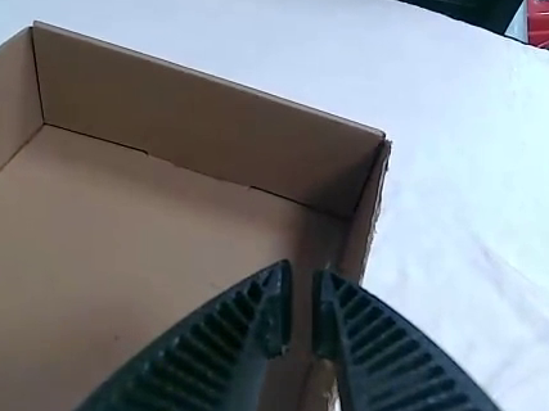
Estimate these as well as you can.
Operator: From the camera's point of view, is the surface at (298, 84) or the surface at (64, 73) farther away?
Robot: The surface at (298, 84)
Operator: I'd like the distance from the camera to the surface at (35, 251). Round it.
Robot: 24 cm
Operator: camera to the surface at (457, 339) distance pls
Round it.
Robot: 26 cm
